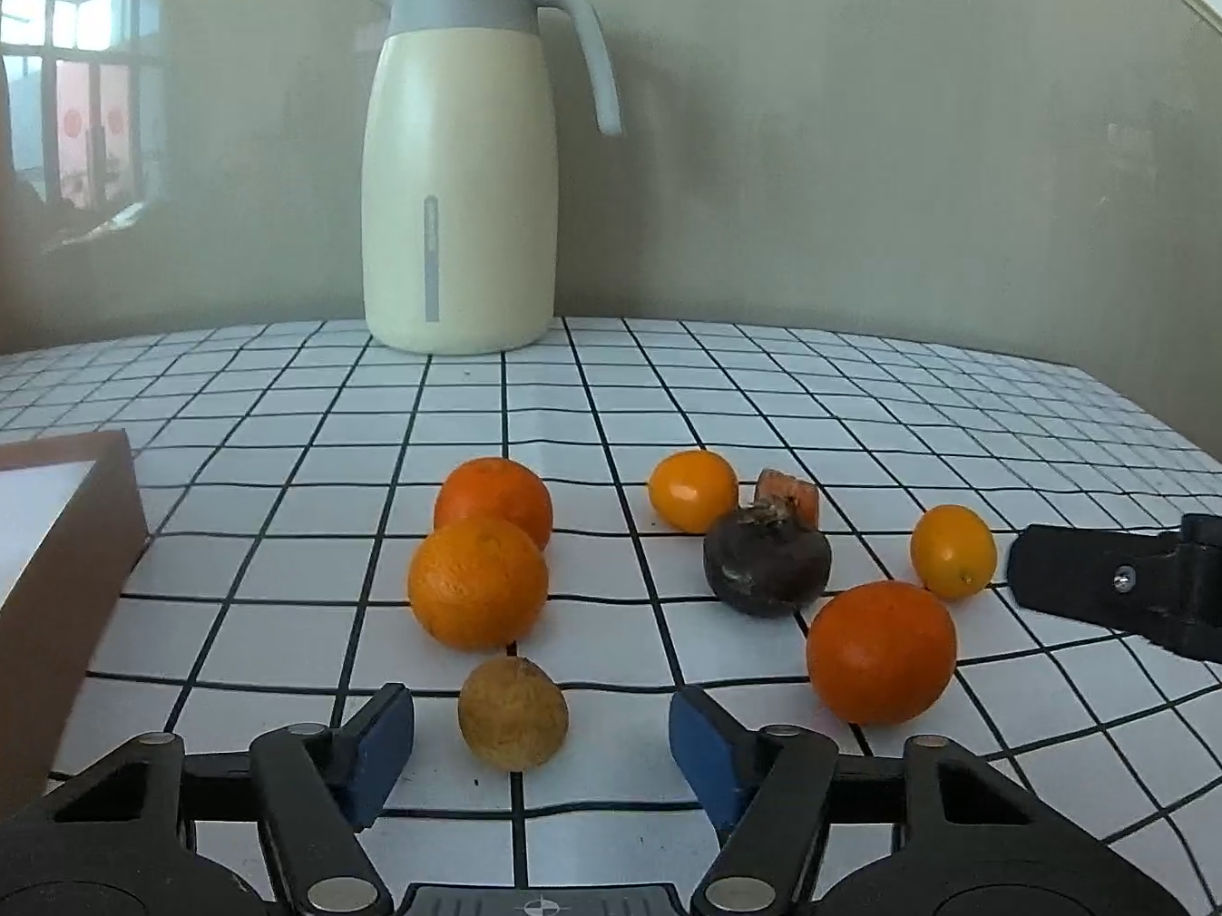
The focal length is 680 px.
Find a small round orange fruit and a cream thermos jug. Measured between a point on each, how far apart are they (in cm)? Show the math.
Small round orange fruit: pixel (479, 574), depth ≈ 17.8 cm
Cream thermos jug: pixel (459, 160), depth ≈ 35.6 cm
Difference across the image ≈ 23.5 cm
Depth difference = 35.6 − 17.8 = 17.8 cm
Straight-line distance = √(difference across the image² + depth difference²) = √(23.5² + 17.8²) = 29.5 cm
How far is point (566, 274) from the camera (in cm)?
52.3
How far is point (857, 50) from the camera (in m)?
0.423
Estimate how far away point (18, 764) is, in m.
0.123
